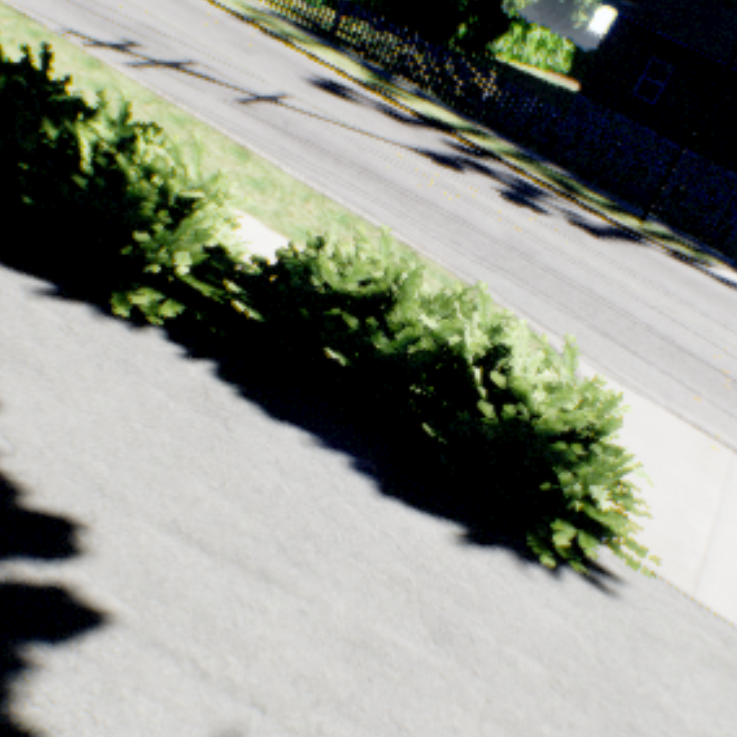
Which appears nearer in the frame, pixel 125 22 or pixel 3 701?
pixel 3 701

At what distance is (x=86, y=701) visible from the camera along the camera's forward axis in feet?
11.9

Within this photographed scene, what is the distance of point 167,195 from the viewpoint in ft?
21.5

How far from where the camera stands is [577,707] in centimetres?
468

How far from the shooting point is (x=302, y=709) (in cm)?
398

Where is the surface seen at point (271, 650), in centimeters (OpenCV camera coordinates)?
(-47, 140, 422)

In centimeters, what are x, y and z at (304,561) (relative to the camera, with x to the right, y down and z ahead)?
(-35, 111, 486)

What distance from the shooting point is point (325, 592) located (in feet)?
15.4

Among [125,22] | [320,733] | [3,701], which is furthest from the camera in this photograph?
[125,22]

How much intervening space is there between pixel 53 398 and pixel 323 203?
5770 millimetres

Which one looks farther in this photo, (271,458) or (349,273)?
(349,273)

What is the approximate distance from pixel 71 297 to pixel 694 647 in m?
5.13

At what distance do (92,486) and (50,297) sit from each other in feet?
6.82

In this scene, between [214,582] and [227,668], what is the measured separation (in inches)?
21.4

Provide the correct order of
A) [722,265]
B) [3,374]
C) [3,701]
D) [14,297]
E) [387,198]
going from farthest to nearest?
[722,265] → [387,198] → [14,297] → [3,374] → [3,701]

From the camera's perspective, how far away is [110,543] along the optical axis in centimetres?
443

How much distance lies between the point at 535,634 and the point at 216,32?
1625 cm

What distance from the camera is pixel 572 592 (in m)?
5.59

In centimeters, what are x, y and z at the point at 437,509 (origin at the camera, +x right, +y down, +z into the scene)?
(50, 98, 582)

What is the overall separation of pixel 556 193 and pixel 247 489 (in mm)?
14585

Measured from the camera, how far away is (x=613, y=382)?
30.5 feet

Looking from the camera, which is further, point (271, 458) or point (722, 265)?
point (722, 265)

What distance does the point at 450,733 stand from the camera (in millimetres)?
4185
